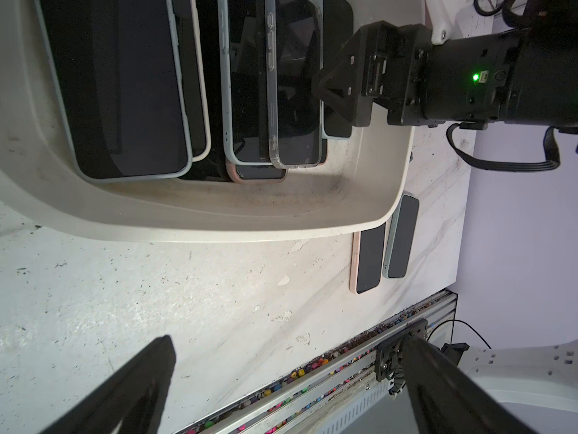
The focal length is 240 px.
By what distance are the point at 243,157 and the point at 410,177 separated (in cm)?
36.9

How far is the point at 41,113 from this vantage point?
0.162 m

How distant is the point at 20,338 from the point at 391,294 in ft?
1.639

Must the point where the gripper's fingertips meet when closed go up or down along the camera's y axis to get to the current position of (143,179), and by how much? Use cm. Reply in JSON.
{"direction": "up", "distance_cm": 7.6}

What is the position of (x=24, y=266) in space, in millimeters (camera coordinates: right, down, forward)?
(-181, 31, 169)

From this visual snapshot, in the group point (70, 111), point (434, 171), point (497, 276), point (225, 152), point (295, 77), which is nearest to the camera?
point (70, 111)

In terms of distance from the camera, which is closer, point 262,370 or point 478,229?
point 262,370

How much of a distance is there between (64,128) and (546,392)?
1.686 feet

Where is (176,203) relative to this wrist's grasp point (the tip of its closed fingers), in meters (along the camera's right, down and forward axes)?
(-0.098, -0.060, 0.115)

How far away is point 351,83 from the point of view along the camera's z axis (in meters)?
0.210

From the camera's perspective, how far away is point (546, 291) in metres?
0.571

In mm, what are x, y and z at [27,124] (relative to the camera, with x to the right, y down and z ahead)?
(-166, -55, 157)

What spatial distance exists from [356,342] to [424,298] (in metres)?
0.250

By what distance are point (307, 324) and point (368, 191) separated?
0.628 feet

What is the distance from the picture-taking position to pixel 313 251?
33.3 centimetres

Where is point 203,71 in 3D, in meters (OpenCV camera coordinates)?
(-0.072, -0.116, 0.206)

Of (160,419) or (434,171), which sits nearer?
(160,419)

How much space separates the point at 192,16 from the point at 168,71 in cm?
4.3

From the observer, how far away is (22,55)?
0.154 m

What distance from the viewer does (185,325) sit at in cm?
24.1

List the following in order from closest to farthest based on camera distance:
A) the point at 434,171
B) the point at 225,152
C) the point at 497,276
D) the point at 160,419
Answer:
the point at 160,419
the point at 225,152
the point at 434,171
the point at 497,276

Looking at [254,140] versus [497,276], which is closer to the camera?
[254,140]

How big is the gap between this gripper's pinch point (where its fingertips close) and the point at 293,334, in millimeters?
254

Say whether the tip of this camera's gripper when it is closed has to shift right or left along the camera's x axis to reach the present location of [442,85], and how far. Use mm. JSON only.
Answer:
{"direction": "right", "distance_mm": 123}

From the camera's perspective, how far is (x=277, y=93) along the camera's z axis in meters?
0.231

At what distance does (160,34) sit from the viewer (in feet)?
0.554

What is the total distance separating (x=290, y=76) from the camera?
240 millimetres
